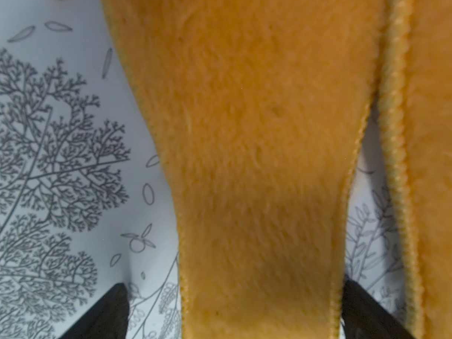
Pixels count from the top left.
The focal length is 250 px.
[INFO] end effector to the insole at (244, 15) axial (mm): 12
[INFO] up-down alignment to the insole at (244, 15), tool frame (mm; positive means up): 89
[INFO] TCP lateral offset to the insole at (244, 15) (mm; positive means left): -3
